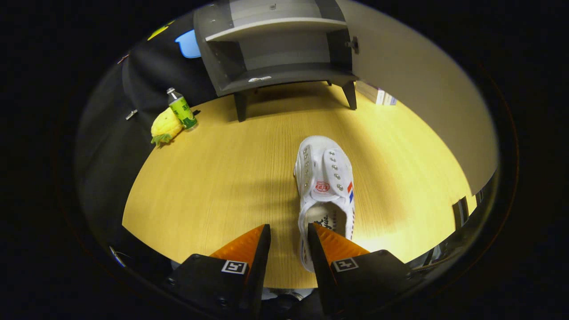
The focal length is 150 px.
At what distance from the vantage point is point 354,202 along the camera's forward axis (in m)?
0.21

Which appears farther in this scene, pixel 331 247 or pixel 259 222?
pixel 259 222

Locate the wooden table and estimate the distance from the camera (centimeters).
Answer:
(213, 177), 28.2 centimeters

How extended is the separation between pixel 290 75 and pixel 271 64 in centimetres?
27.2

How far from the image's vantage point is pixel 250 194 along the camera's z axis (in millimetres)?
245

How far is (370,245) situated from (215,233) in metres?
0.25

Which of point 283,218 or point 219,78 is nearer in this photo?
point 283,218

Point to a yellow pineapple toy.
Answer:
[165, 127]

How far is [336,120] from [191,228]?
0.44 m

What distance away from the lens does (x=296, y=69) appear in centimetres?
34.9

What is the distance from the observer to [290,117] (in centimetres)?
38.3

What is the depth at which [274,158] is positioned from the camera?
292 millimetres

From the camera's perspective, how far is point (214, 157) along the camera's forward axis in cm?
32.2

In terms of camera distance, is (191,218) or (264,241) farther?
(191,218)

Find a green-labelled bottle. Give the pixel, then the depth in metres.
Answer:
[181, 108], 0.361 metres

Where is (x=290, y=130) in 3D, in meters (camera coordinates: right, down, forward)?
(0.005, -0.100, 0.346)

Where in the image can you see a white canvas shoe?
(325,177)

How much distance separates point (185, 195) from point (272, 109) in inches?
14.69

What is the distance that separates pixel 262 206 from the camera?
0.749 feet

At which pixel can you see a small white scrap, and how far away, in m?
(262,78), 0.308 m

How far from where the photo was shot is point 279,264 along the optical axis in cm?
16.3

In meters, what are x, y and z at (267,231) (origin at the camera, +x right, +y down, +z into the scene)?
(-0.021, 0.077, 0.134)
